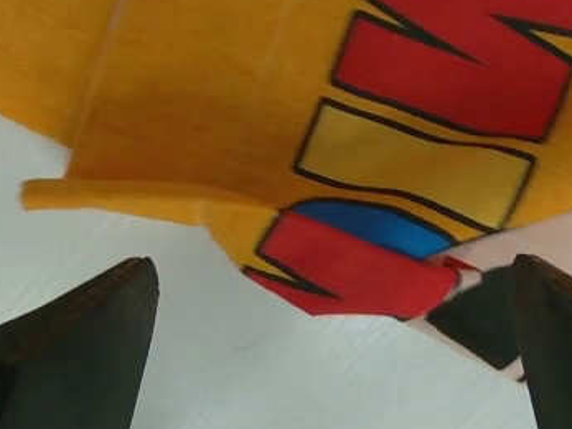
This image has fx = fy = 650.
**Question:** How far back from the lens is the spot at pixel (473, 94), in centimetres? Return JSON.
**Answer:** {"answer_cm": 20.5}

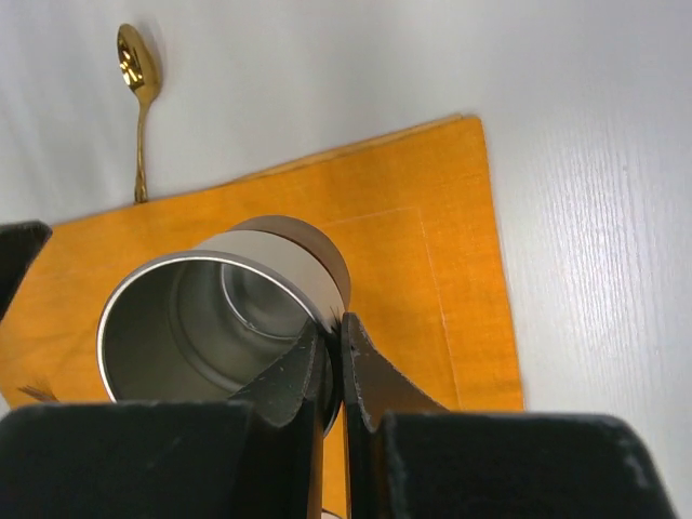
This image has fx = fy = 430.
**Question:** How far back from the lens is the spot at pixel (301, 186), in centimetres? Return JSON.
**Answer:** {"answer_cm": 30.8}

